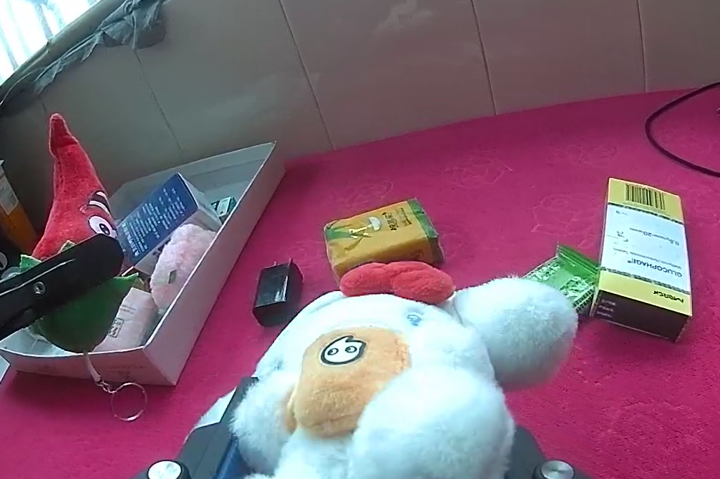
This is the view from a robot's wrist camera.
Suppose the white plush at 380,431 is centered in the frame; which way should the camera turn to center the green sachet at 562,277 instead, left or right?
=> right
In a y-up frame laid over the photo, is the y component of the offset vector from the yellow-green tea packet at 383,234 toward the white plush at 380,431 negative or positive?
=> negative
Cropping steadily from the right border, which object starts losing pixels first: the white plush at 380,431 or the green sachet at 562,277?
=> the green sachet
If I push the yellow medicine box at 645,256 from its right side, will it move away from the centre or toward the centre of the photo?
=> toward the centre
Scanning the photo from top to bottom, which of the white plush at 380,431 or the green sachet at 562,277 would you reach last?
=> the white plush
